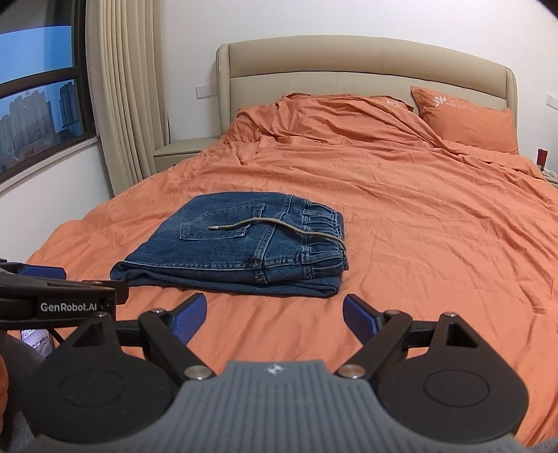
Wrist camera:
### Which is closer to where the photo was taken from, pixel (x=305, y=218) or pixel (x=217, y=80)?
pixel (x=305, y=218)

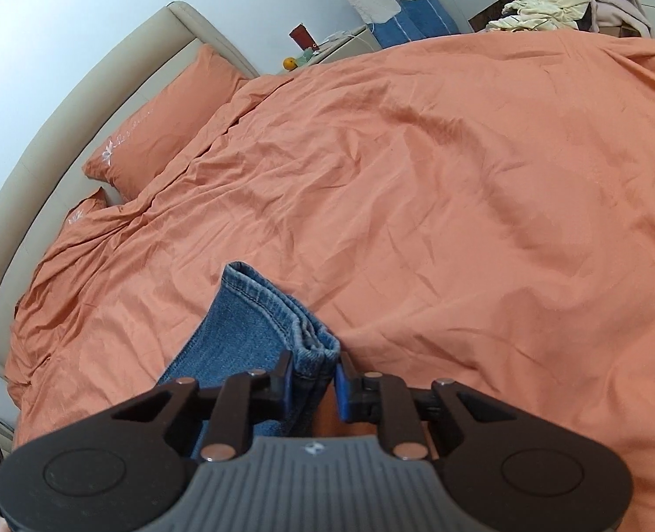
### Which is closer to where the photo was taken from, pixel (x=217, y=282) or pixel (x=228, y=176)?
pixel (x=217, y=282)

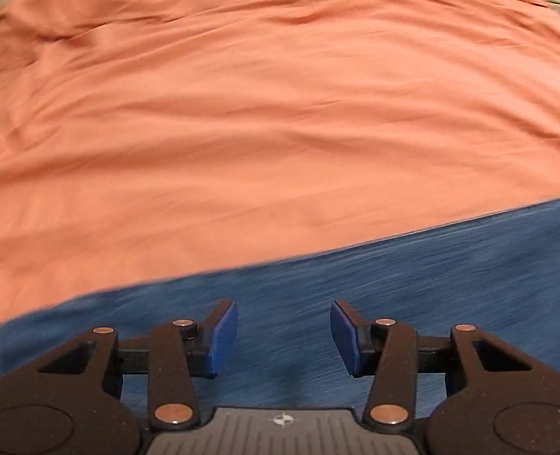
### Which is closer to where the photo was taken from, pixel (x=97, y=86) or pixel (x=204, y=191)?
pixel (x=204, y=191)

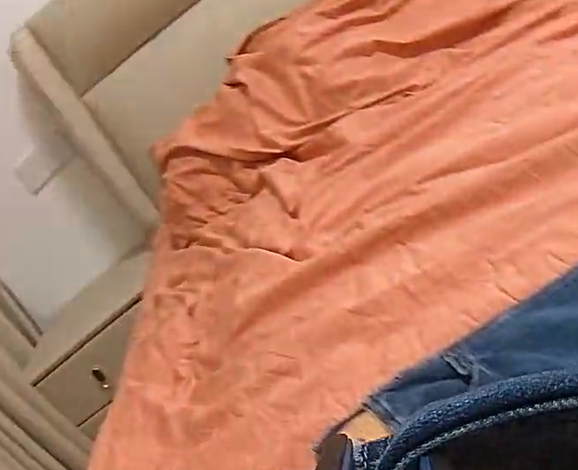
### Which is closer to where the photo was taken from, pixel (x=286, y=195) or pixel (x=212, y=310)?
pixel (x=212, y=310)

